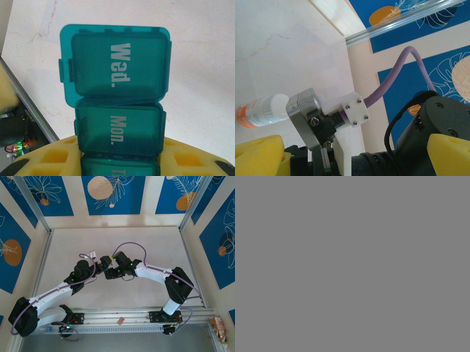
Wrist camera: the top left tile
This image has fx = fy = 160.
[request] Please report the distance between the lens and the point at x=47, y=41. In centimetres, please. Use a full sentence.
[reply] The range from the camera to the point at x=47, y=41 is 31.6 centimetres.
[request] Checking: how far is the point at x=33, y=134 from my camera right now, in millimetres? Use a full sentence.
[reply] The point at x=33, y=134 appears at a camera distance of 335 millimetres.
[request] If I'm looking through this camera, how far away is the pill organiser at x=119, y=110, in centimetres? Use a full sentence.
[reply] From the lens, the pill organiser at x=119, y=110 is about 6.5 centimetres away.
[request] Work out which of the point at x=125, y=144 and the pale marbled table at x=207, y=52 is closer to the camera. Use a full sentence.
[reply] Out of the point at x=125, y=144 and the pale marbled table at x=207, y=52, closest to the camera is the point at x=125, y=144.
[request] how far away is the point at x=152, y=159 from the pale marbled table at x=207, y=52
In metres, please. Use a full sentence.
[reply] The estimated distance from the point at x=152, y=159 to the pale marbled table at x=207, y=52 is 0.129 metres.
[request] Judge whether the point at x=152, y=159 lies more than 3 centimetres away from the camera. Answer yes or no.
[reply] yes
